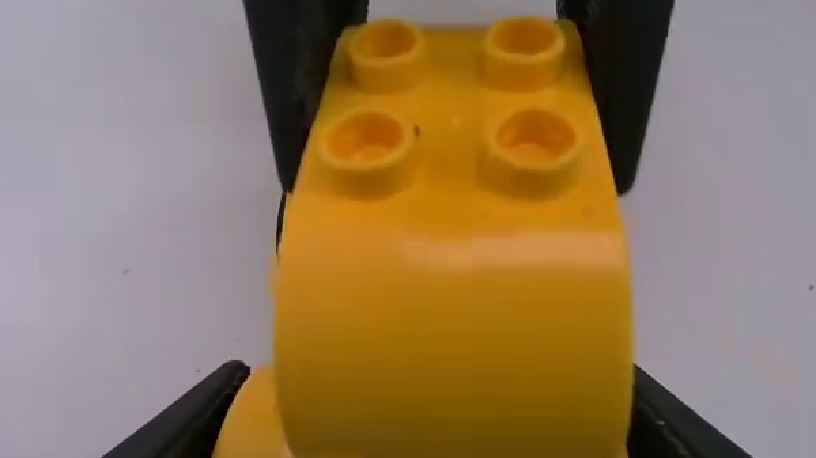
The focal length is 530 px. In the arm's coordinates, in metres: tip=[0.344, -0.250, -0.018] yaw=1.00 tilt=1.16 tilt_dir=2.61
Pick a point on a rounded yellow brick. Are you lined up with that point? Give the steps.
Rounded yellow brick: at (448, 326)
Going straight down, the gripper lands at: (421, 386)
Offset right in the image ~ 0.008 m
Offset up in the image ~ -0.014 m (measured parallel to the ground, though from here the point appears above the landing spot)
Image right, in the arm's axes = (cos(yaw), sin(yaw)) = (cos(1.00), sin(1.00)) = (0.540, 0.841)
Image up, in the arm's axes = (-sin(yaw), cos(yaw)) = (-0.841, 0.540)
Move = offset right * image right + offset up * image up = 0.008 * (0.540, 0.841) + (-0.014) * (-0.841, 0.540) = (0.016, -0.001) m
Target = tip + move = (0.344, -0.250) + (0.016, -0.001) = (0.360, -0.251) m
Distance to move = sqrt(0.016**2 + (-0.001)**2) = 0.016 m
Lined up (within 0.02 m)? 0.016 < 0.02, so yes
